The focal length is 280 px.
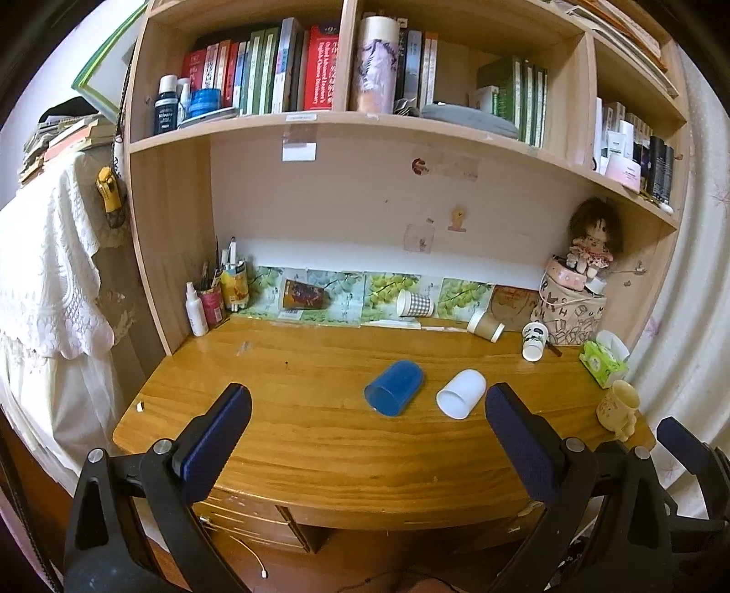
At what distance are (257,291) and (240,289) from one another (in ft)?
0.292

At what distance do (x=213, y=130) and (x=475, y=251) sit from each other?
25.47 inches

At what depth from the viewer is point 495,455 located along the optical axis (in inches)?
14.97

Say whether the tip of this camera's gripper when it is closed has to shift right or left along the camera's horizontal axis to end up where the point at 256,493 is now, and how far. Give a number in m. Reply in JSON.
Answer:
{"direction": "left", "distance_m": 0.152}

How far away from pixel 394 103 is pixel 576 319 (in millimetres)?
693

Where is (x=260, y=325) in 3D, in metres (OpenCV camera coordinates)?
(-0.261, 0.050, 0.660)

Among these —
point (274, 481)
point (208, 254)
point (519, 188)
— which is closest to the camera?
point (274, 481)

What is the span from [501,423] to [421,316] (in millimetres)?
657

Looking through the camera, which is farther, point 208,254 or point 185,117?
point 208,254

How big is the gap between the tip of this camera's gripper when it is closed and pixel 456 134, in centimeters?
32.9

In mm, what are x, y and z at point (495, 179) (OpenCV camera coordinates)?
(323, -312, 592)

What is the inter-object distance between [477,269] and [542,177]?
321 mm

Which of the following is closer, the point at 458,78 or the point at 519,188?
the point at 458,78

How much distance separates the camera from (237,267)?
64.3cm

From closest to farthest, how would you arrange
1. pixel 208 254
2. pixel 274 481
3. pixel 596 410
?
pixel 274 481
pixel 596 410
pixel 208 254

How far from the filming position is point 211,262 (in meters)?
0.668

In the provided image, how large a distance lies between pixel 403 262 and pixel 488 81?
0.505 metres

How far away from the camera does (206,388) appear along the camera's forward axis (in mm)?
461

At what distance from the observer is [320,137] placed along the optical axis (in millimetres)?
561

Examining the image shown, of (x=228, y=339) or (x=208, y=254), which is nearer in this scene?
(x=228, y=339)

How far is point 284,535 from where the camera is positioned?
46.4 cm

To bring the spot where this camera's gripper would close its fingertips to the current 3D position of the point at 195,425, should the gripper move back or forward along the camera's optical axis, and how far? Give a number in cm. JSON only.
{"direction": "back", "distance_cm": 5.4}

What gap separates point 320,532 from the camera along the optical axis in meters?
0.754

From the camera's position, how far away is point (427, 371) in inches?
22.06

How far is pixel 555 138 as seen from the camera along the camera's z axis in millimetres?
366

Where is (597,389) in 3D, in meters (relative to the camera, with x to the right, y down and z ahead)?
(0.586, 0.213, 0.501)

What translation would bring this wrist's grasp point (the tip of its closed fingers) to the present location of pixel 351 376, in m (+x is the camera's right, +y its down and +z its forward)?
(-0.028, 0.105, 0.408)
